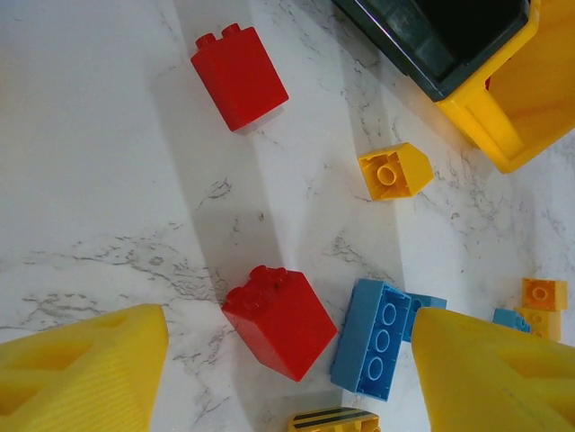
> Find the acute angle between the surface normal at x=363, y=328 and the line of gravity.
90°
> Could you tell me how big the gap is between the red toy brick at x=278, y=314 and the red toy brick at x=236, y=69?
6.7 cm
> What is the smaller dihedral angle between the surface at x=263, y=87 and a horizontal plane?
1°
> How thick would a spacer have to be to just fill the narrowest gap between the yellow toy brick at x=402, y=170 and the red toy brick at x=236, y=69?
7.1 cm
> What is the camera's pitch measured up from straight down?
37°
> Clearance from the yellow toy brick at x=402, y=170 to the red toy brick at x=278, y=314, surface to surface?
9.4 cm
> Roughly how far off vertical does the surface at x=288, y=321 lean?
89°
